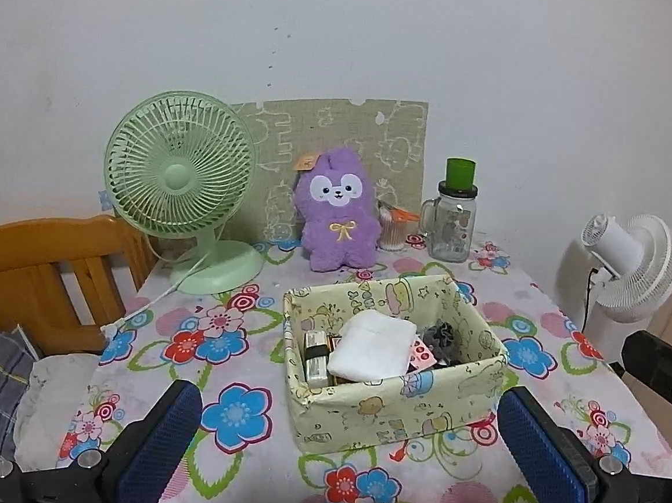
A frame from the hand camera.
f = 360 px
Can the hand, opened 8 inches, get around the purple plush toy? -> Yes.
Quick check: how far is the green desk fan at (180, 159) from the white cloth at (373, 348), in inches? Number only. -> 13.1
